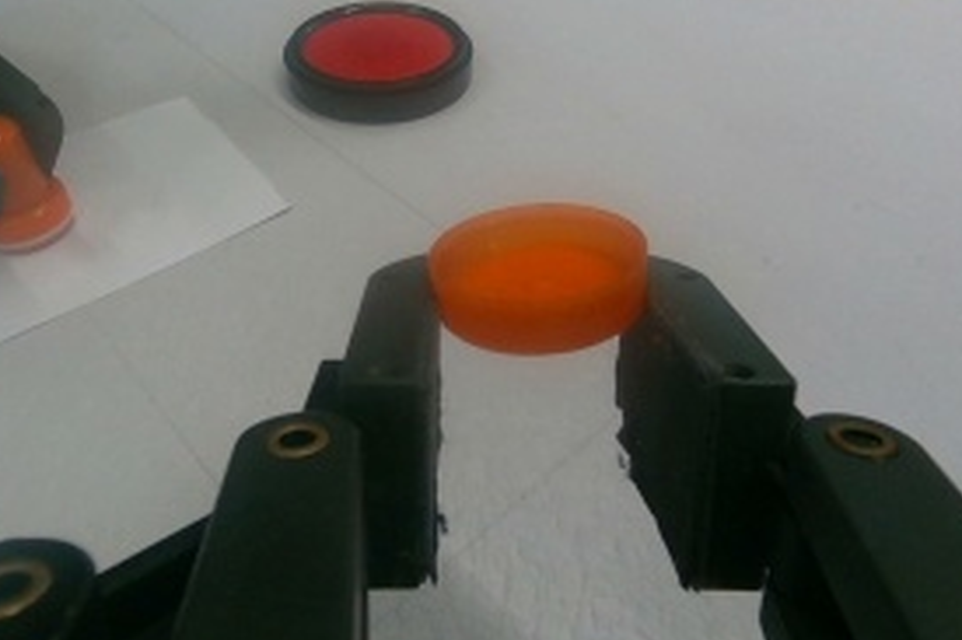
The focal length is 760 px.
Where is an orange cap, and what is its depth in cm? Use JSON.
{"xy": [36, 218], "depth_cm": 21.0}
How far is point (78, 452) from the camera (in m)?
0.17
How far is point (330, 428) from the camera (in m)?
0.07
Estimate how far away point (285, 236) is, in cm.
22.0
